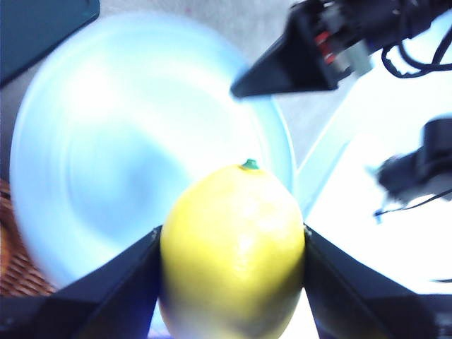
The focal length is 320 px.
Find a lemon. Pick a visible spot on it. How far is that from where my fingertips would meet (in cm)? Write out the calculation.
Where the fingertips would meet: at (231, 234), depth ~ 13.3 cm
Lemon: at (233, 236), depth ~ 9.7 cm
Ahead = object depth - fingertip depth = 9.7 - 13.3 = -3.6 cm
Right of the fingertips ~ 0.1 cm
Down from the fingertips ~ -0.7 cm
Distance = sqrt(ahead**2 + right**2 + down**2) = sqrt((-3.6)**2 + 0.1**2 + (-0.7)**2) = 3.7 cm
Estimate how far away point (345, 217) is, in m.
0.433
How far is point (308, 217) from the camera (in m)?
0.411
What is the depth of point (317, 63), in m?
0.236
